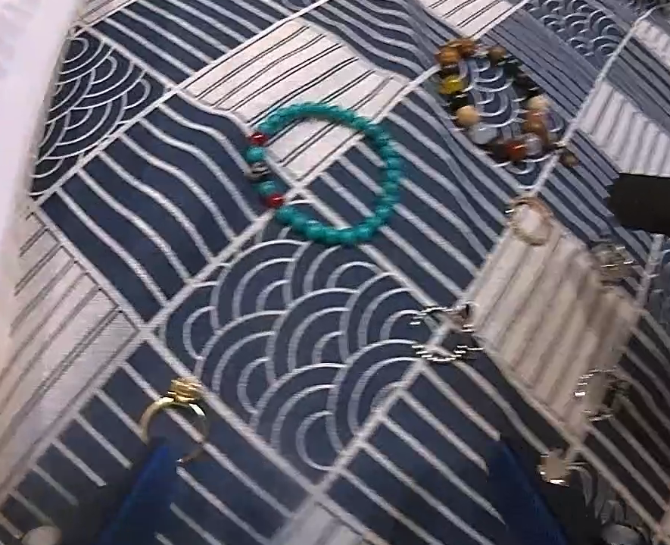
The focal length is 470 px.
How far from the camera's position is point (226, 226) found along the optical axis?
0.158 meters

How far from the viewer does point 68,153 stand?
15.7 centimetres

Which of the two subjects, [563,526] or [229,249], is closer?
[563,526]

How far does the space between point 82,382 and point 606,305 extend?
20.9 centimetres

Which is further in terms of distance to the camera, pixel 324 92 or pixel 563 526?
pixel 324 92

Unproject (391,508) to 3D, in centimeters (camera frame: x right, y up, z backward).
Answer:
(1.8, -7.4, -13.4)

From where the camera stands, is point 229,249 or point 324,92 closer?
point 229,249

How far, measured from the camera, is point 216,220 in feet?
0.519

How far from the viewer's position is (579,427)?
15.8 cm

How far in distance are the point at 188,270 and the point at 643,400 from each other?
0.195 m

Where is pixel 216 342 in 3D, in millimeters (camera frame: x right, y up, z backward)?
(-37, -22, -142)

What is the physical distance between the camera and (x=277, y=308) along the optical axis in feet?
0.495

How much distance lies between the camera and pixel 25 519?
0.345ft

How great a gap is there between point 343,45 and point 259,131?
7.2cm

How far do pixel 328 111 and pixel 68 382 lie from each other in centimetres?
13.9

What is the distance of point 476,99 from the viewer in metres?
0.212

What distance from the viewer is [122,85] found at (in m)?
0.174

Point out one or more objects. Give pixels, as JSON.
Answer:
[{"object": "mixed-bead bracelet", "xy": [496, 108]}, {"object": "turquoise bead bracelet", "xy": [329, 180]}, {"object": "gold ring", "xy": [178, 418]}]
